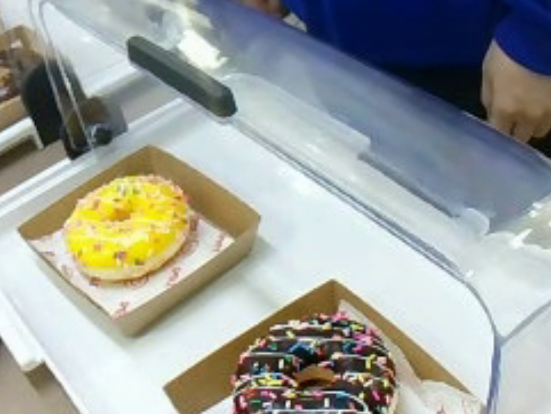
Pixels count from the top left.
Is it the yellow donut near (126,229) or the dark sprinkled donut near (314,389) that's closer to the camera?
the dark sprinkled donut

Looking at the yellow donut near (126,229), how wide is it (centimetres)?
8.9cm

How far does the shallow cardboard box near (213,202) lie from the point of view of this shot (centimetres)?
59.8cm

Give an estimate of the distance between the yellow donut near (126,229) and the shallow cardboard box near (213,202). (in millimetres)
67mm

